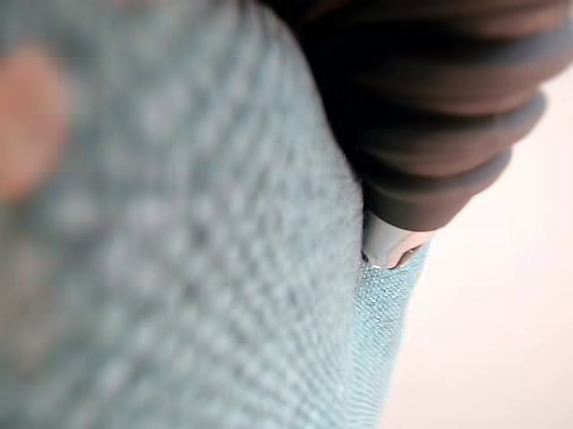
1. Can you tell how far pixel column 106, row 30 is from the camera, in mm? Roughly is fine. Answer in JSON.
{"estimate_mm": 32}
2. Quick sanity check: pixel column 345, row 167 more than 40 mm out from the camera? Answer in JSON.
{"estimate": true}
3. How much farther from the viewer is pixel column 284, row 332 than pixel column 80, row 291, in mm? Roughly is fine. Answer in JSON.
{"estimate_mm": 27}
4. Is pixel column 351, row 219 at a shallower depth than the teal knit near column 179, row 268? Answer in JSON.
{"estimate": false}
5. How far away from the viewer does pixel column 399, row 209 sit, in mm? Roughly is fine. Answer in JSON.
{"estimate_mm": 78}
6. In this picture, how far from the camera is pixel column 396, row 302, in mm? Roughly is fine. Answer in JSON.
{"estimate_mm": 125}
7. What distance separates the teal knit near column 179, row 268 from pixel column 396, row 302, in mm? Roughly is fine. Answer in JSON.
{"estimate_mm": 111}
